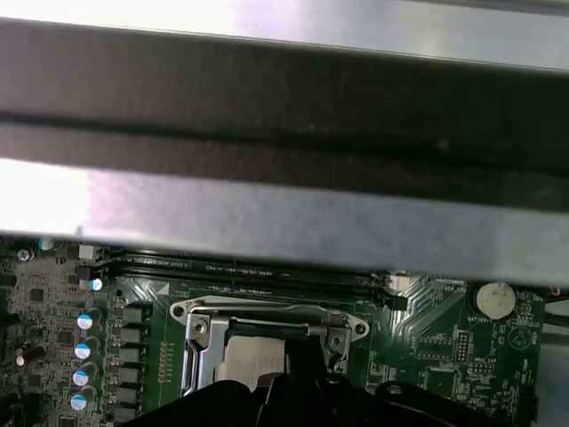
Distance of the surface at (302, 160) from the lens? about 0.031 m
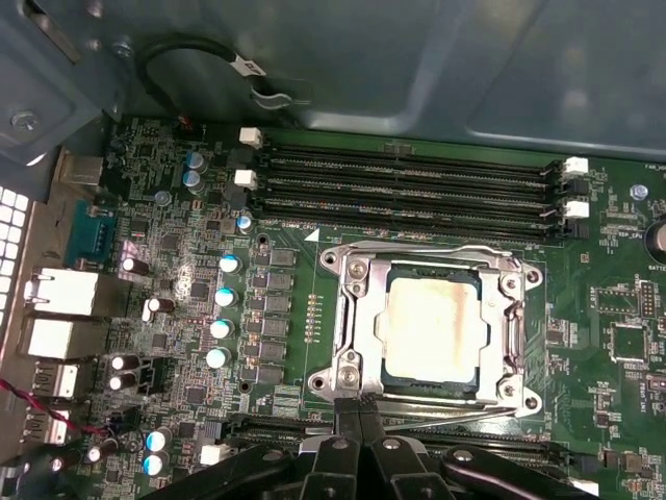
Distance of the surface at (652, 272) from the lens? about 0.192 m
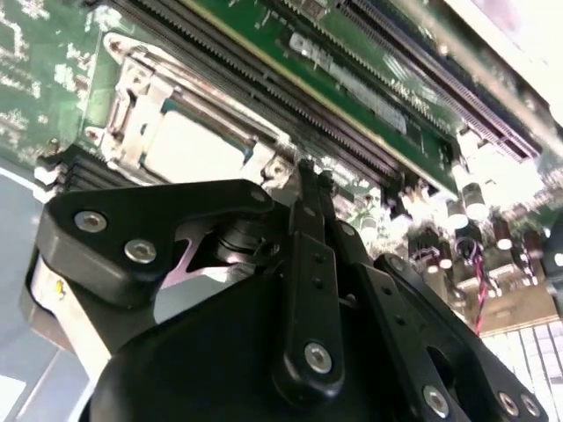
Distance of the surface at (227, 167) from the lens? about 0.163 m
